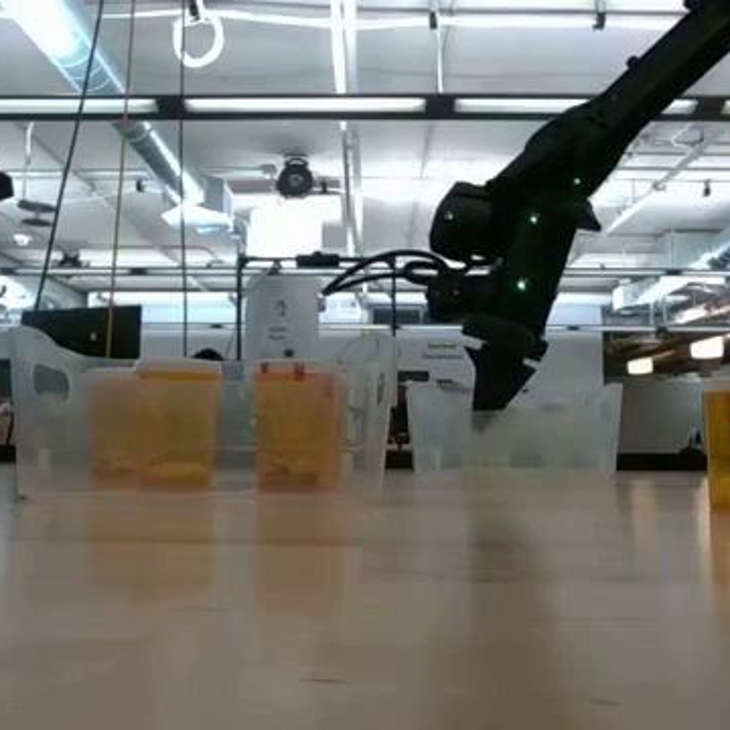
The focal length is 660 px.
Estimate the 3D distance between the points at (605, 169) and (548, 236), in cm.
8.5
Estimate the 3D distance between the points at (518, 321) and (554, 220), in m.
0.120
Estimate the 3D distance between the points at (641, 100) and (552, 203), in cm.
10.6
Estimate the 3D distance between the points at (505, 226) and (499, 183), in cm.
4.5
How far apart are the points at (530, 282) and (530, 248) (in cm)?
3.1
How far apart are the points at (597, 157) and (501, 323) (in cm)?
18.1
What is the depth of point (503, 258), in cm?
60.3
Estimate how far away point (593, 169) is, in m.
0.585
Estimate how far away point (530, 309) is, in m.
0.586
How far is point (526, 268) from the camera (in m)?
0.585
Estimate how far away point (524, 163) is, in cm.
58.0
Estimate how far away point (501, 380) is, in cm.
58.2
